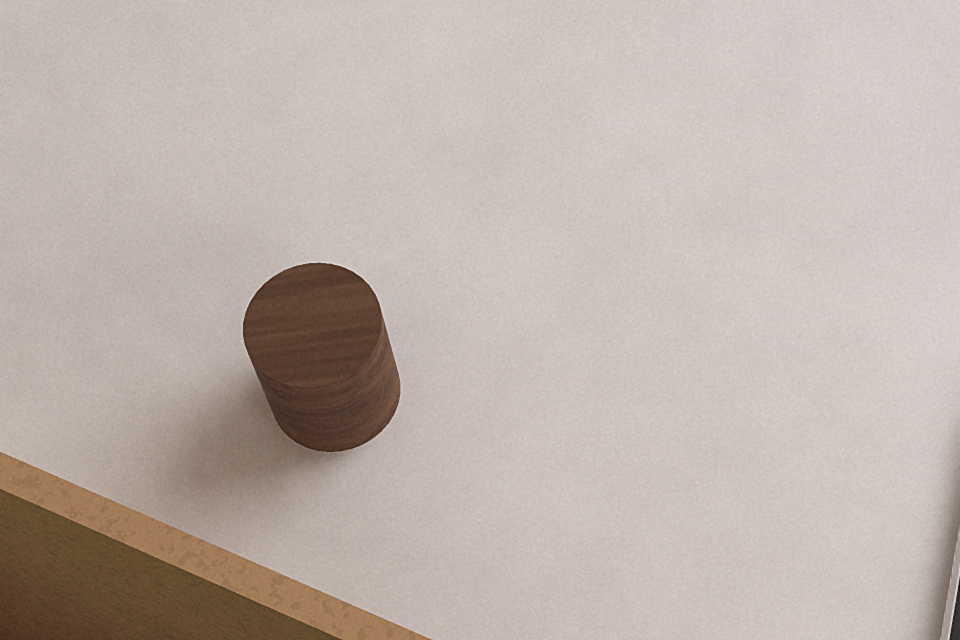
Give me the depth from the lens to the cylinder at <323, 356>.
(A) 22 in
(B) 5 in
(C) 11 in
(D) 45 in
(A) 22 in
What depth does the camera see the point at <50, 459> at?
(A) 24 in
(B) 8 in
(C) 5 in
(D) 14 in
(A) 24 in
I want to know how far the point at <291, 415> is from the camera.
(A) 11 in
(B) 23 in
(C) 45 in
(B) 23 in
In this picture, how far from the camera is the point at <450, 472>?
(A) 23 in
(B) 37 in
(A) 23 in
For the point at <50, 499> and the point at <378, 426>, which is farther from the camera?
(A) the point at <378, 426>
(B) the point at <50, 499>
(A) the point at <378, 426>
